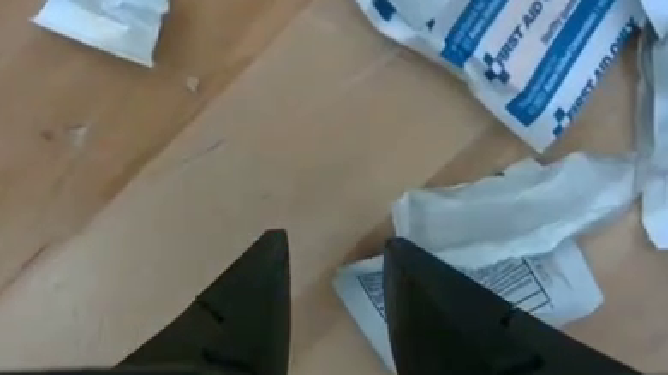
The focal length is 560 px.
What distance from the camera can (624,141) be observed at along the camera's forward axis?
0.397ft

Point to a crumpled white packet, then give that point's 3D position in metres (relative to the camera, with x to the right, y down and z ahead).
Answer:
(492, 252), at (0.034, 0.014, 0.123)

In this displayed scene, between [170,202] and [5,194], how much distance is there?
33 mm

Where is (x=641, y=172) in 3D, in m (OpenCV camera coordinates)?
(0.066, -0.003, 0.123)

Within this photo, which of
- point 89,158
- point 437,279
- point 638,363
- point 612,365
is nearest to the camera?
point 612,365

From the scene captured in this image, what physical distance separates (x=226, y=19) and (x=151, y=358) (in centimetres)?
6.5

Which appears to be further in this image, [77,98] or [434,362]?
[77,98]

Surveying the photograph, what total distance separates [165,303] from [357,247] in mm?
44

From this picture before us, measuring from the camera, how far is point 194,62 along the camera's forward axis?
104mm

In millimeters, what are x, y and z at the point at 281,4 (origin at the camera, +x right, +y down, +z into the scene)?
(-10, -35, 103)

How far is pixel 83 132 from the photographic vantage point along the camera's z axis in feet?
0.346

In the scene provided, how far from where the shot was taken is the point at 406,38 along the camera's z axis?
0.342ft

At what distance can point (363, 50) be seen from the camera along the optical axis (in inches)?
4.24

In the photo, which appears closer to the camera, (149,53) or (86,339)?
(149,53)

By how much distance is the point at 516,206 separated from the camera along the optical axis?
0.391 feet

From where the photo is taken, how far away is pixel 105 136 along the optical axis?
10.6 centimetres

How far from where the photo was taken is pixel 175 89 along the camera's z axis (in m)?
0.105
